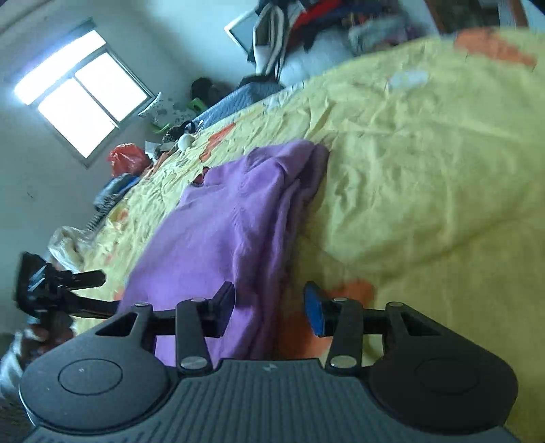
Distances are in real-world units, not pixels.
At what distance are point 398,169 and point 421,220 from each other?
0.053m

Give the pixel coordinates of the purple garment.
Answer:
(235, 224)

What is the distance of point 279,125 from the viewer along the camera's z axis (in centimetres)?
37.3

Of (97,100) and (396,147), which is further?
(97,100)

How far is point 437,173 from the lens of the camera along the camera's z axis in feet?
0.462

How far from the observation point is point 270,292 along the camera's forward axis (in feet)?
0.468

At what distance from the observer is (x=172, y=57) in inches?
96.64

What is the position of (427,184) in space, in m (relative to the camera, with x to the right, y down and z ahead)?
(0.103, -0.029, 0.143)

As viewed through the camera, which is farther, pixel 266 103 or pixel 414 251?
pixel 266 103

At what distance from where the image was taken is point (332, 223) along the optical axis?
0.179 meters

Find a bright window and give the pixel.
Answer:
[81, 95]

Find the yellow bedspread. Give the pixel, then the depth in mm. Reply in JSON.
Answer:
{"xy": [425, 177], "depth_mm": 146}

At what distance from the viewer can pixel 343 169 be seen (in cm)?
20.9

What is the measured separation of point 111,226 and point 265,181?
28.96 inches

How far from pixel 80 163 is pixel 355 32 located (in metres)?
2.511

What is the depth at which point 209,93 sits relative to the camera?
2.488 meters

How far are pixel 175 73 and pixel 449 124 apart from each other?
3.226 metres

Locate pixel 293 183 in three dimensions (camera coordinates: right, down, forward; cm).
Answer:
(1.9, -3.7, 20.9)

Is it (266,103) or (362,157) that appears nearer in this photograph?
(362,157)

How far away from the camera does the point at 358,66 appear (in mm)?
344
